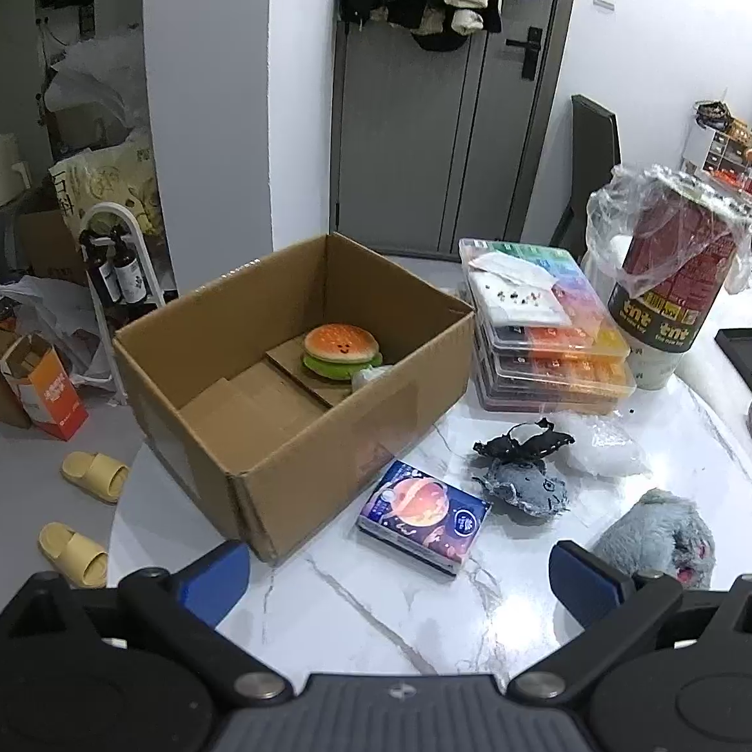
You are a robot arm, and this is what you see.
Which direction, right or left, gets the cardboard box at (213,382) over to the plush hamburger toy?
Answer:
right
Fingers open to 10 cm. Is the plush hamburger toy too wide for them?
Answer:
no
